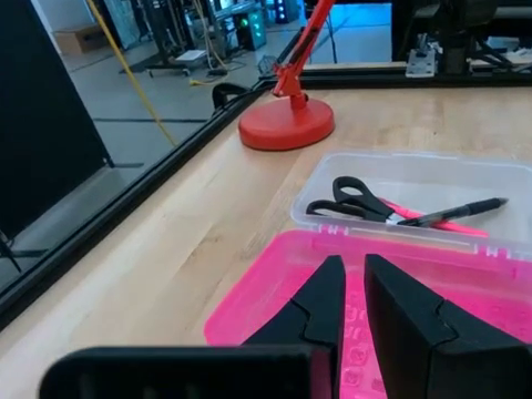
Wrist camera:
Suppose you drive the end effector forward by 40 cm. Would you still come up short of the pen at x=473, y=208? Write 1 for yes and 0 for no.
0

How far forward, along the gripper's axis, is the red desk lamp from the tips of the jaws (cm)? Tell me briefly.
43.9 cm in the pointing direction.

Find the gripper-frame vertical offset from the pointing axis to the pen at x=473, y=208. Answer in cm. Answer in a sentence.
Move the gripper 6.9 cm down.

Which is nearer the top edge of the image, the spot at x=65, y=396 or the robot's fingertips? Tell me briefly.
The robot's fingertips are nearer the top of the image than the spot at x=65, y=396.

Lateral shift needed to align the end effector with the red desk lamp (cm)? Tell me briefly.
Roughly 5.8 cm left.

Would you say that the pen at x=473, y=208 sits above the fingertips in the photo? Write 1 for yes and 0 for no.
1.

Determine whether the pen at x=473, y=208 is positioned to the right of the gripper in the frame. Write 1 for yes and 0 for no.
1

